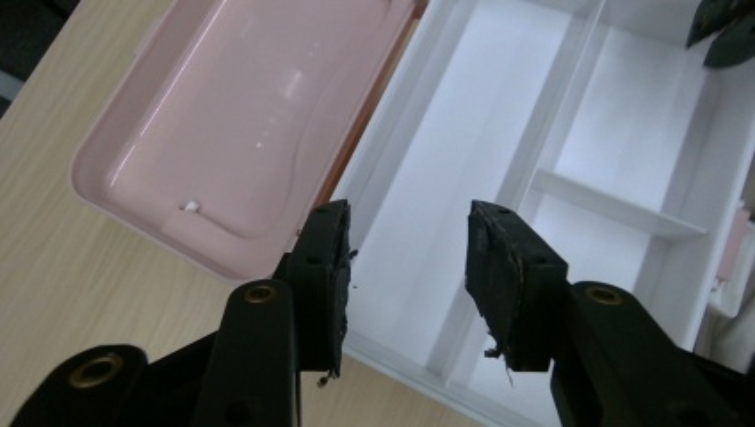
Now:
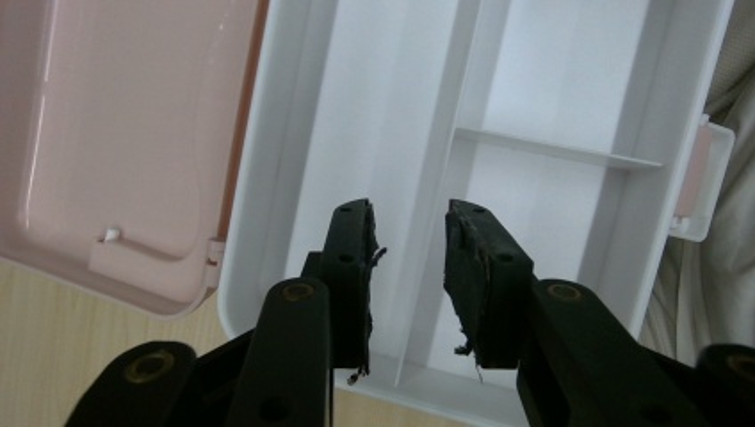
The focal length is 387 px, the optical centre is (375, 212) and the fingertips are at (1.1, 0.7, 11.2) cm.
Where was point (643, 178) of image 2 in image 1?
[686, 246]
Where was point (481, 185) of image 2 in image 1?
[543, 227]
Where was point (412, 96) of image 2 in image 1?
[497, 142]
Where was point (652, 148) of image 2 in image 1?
[695, 220]
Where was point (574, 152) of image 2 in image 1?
[628, 211]
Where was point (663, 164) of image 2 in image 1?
[707, 230]
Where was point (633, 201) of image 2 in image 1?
[674, 268]
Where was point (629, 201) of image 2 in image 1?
[670, 268]
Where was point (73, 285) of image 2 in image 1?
[155, 240]
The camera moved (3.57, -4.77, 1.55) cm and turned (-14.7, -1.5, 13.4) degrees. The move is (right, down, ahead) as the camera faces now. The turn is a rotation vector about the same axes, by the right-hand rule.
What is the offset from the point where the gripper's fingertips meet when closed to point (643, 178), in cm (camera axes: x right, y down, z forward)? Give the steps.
Match in image 1: (686, 246)
Lens distortion: small
Corrected for the turn = (686, 246) rotated by (14.7, 1.5, -13.4) degrees = (702, 67)
Parallax in y = 67 - 178 = -111 px
Pixels from centre = 67 - 212 = -145 px
Depth = (focal length * move down - pixels from centre * move ahead) / parallax = (387 * (-4.77) - (-145) * 1.55) / (-111) = (-1845.99 - (-224.75)) / (-111) = -1621.24 / (-111) = 14.6 cm
Right of the camera = (x - centre x) * depth / focal length = (643 - 375) * 14.6 / 387 = 10.1 cm
Down from the camera = (y - centre y) * depth / focal length = (178 - 212) * 14.6 / 387 = -1.3 cm
Offset = (right, down, depth) - fingertips = (10.1, -1.3, 14.6) - (1.1, 0.7, 11.2) = (9.0, -2.0, 3.4) cm
Would the fingertips close on that exact spot? no
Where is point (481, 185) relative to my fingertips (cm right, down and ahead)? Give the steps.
Match in image 1: (543, 227)
Lens distortion: small
Corrected for the turn = (543, 227) rotated by (14.7, 1.5, -13.4) degrees = (549, 84)
Parallax in y = 84 - 185 = -101 px
Pixels from centre = 84 - 212 = -128 px
Depth = (focal length * move down - pixels from centre * move ahead) / parallax = (387 * (-4.77) - (-128) * 1.55) / (-101) = (-1845.99 - (-198.4)) / (-101) = -1647.59 / (-101) = 16.3 cm
Right of the camera = (x - centre x) * depth / focal length = (481 - 375) * 16.3 / 387 = 4.5 cm
Down from the camera = (y - centre y) * depth / focal length = (185 - 212) * 16.3 / 387 = -1.1 cm
Offset = (right, down, depth) - fingertips = (4.5, -1.1, 16.3) - (1.1, 0.7, 11.2) = (3.4, -1.8, 5.1) cm
Would the fingertips close on that exact spot? no
